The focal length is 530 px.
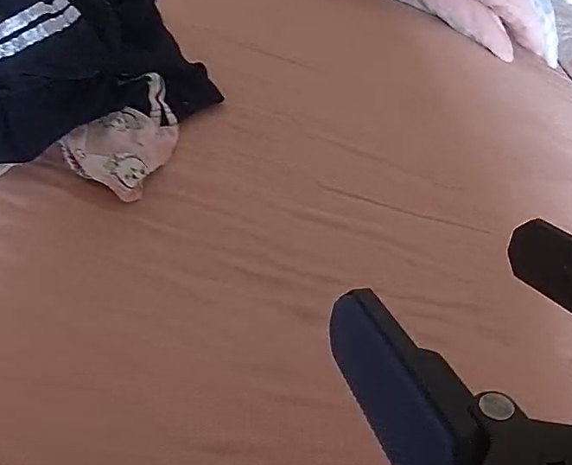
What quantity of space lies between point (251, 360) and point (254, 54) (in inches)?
14.10

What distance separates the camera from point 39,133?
12.99 inches

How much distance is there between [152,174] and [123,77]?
80 millimetres

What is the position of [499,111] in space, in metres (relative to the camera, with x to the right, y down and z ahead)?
(0.310, -0.151, 0.701)

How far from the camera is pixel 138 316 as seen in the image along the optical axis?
338mm

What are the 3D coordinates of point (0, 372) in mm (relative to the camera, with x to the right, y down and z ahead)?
(-160, 89, 276)

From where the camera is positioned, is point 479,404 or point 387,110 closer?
point 479,404

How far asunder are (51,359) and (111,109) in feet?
0.633

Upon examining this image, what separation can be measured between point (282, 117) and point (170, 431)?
32.0 centimetres

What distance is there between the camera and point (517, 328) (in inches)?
18.12

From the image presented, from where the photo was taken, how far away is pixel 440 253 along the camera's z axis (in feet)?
1.579

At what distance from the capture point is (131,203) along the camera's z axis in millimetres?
386

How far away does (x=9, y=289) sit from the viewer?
1.012ft

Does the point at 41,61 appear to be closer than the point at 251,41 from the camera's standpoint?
Yes

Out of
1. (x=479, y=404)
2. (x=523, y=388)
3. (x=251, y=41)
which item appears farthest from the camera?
(x=251, y=41)

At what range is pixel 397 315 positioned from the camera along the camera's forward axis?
420 millimetres

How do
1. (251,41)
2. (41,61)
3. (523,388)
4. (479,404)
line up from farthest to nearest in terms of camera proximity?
1. (251,41)
2. (523,388)
3. (41,61)
4. (479,404)

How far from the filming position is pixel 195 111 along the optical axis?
46.4 centimetres

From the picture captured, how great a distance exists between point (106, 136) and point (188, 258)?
111 millimetres

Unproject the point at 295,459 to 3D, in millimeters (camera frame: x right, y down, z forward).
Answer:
(15, 143, 320)

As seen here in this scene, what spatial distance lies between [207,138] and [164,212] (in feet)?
0.319

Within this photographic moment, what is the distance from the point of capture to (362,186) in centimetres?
49.6

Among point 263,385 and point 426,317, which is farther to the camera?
point 426,317
